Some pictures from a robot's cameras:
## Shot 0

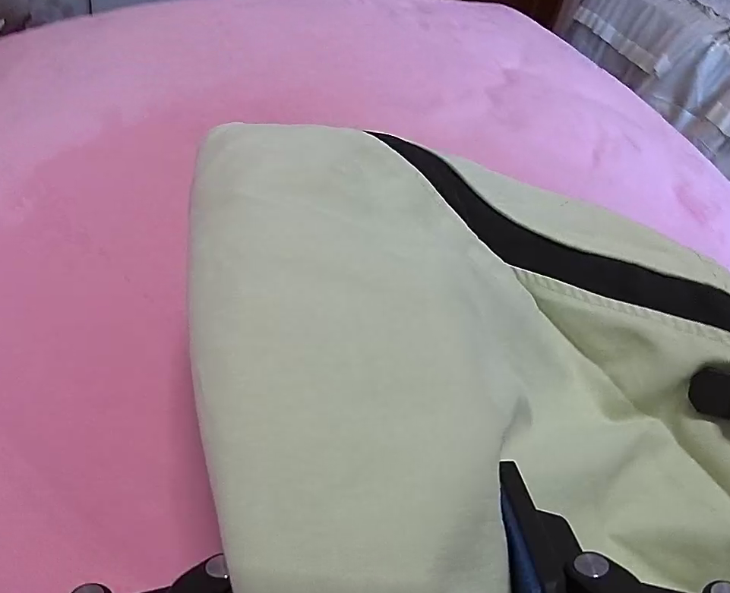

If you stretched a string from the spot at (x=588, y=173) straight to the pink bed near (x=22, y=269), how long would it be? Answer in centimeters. 68.1
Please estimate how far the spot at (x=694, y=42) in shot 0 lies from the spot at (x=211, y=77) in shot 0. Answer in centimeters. 146.3
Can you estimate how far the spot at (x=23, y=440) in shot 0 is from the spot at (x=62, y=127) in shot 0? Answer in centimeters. 48.9
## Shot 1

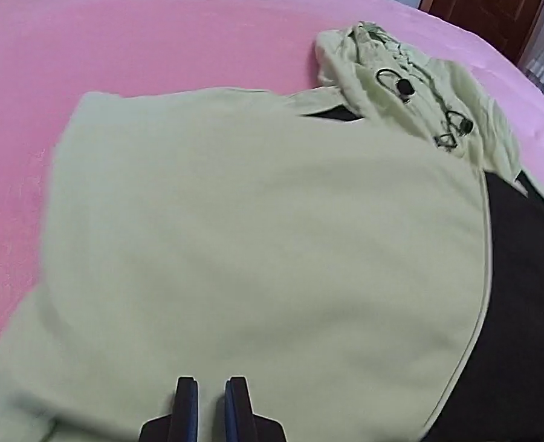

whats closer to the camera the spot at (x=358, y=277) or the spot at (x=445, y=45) spot at (x=358, y=277)
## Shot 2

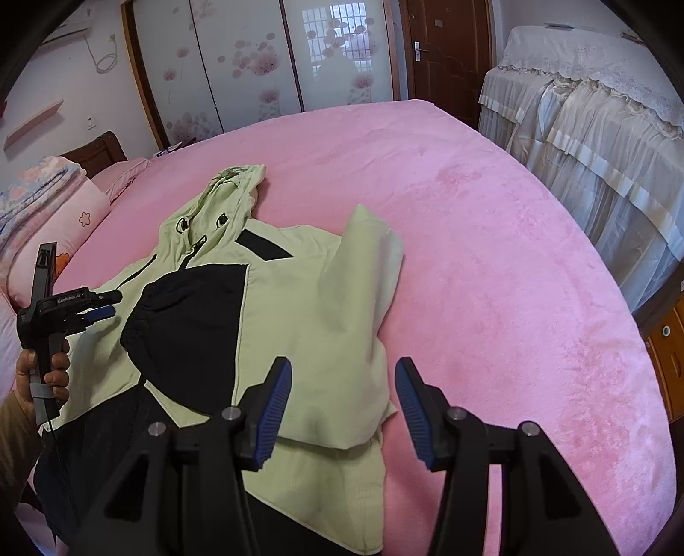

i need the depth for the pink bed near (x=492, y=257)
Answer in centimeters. 28.7
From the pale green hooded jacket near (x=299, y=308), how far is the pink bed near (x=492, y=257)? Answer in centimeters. 24.2
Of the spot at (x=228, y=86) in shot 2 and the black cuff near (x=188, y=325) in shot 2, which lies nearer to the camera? black cuff near (x=188, y=325) in shot 2
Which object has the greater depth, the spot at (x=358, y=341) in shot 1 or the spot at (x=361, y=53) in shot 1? spot at (x=361, y=53) in shot 1
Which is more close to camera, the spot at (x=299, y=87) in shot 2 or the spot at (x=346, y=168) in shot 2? spot at (x=346, y=168) in shot 2
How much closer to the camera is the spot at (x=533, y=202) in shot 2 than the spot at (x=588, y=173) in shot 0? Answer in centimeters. 22.8
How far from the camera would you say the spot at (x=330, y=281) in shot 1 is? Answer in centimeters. 14.9
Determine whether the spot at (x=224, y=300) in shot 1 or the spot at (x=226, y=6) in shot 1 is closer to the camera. spot at (x=224, y=300) in shot 1
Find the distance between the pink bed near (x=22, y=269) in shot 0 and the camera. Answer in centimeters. 35.7
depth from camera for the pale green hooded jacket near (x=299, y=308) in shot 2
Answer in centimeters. 27.6
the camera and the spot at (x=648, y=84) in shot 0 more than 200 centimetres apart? No.
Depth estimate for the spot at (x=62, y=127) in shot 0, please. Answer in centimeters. 53.6
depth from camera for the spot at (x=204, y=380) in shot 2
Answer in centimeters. 23.1
